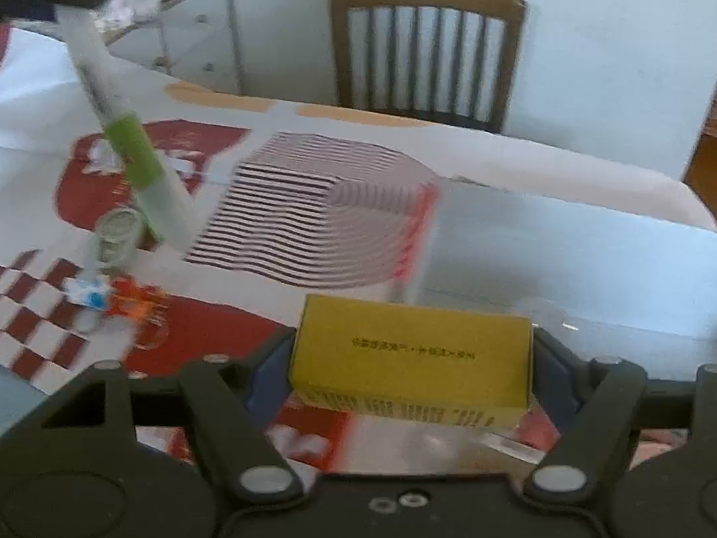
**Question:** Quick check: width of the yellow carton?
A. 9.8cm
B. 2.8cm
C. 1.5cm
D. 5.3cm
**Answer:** B.

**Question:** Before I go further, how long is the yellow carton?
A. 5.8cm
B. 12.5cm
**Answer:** A.

